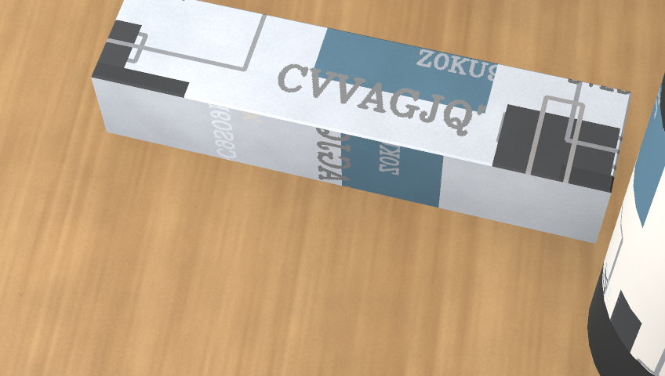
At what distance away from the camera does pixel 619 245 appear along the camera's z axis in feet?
1.574

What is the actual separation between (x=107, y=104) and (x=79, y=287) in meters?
0.074

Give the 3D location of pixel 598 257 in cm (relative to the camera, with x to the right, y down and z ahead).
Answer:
(10.5, 2.7, 56.4)

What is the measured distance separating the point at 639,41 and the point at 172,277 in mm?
224

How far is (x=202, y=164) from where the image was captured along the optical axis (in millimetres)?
589

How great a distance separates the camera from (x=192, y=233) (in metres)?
0.573

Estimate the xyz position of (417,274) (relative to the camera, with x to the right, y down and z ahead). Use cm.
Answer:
(3.3, 3.4, 56.2)

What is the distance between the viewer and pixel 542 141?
21.35 inches

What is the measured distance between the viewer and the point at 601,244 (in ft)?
1.861

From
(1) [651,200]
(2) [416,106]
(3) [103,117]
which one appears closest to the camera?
(1) [651,200]

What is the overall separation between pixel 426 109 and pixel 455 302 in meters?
0.076

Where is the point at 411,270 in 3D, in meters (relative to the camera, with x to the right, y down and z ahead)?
(0.031, 0.032, 0.563)

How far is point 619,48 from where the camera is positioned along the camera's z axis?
0.614m

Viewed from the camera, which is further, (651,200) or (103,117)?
(103,117)

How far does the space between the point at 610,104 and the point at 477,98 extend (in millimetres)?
51

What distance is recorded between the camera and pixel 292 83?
558mm

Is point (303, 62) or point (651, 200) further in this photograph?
point (303, 62)

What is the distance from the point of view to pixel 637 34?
2.028 feet

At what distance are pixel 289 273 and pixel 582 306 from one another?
0.375 ft

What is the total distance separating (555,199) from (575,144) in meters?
0.022

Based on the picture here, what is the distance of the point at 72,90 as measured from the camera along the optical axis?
609 mm

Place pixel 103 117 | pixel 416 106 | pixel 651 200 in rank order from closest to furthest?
pixel 651 200 < pixel 416 106 < pixel 103 117
